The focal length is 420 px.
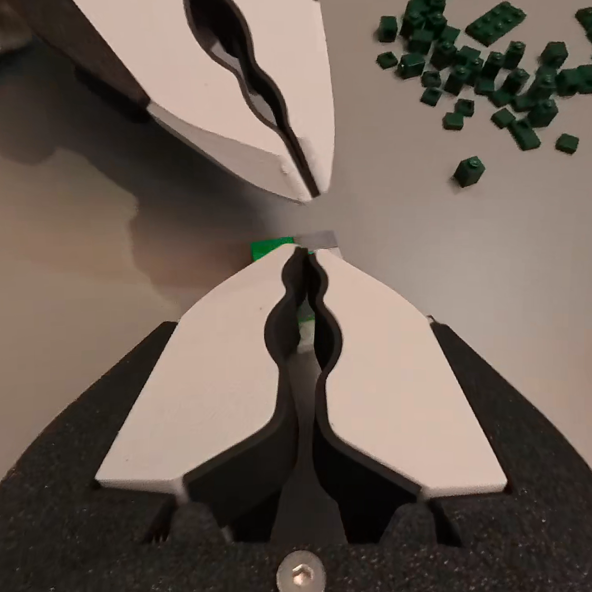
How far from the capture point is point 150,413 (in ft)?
0.25

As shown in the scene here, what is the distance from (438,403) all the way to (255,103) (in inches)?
6.88

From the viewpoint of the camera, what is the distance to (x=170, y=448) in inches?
2.74

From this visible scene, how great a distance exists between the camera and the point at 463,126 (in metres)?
0.20

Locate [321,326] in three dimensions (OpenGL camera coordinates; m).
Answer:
(0.006, -0.007, -0.100)

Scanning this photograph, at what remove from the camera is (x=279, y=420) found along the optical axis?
0.240 ft

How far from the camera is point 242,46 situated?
13.0 centimetres

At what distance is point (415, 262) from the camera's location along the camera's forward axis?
17.2 centimetres

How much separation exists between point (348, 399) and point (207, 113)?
0.09 metres

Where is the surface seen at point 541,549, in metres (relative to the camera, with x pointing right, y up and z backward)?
(0.032, -0.033, -0.056)

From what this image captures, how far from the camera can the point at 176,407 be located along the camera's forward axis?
0.08 meters

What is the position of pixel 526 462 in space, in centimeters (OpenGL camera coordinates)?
(3.6, -2.6, -6.6)

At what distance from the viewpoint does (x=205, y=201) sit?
18.5 cm

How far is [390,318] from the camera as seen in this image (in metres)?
0.10

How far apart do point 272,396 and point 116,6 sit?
11.4 cm
